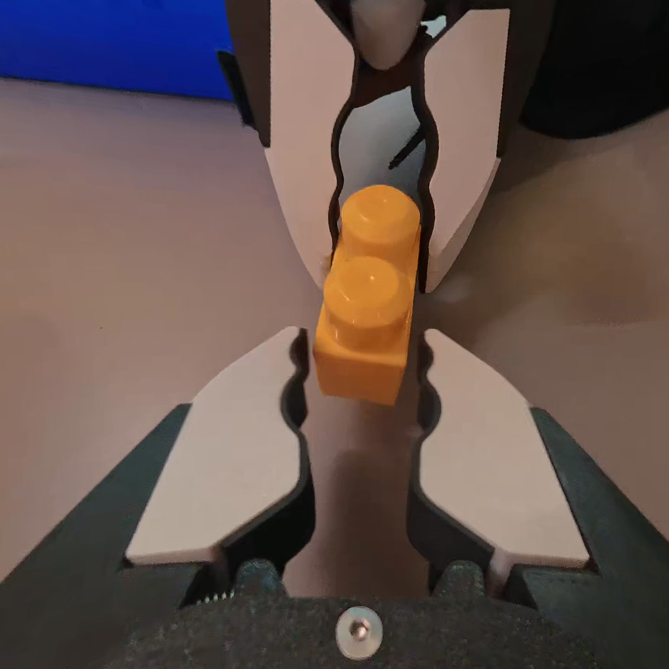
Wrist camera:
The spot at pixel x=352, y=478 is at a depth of 0.169m.
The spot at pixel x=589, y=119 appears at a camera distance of 0.240m.
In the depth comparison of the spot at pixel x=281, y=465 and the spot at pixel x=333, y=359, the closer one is the spot at pixel x=281, y=465.
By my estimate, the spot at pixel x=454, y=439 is 0.080m from the camera.
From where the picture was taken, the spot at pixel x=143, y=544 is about 0.063m away.
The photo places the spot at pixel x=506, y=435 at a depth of 0.081m.
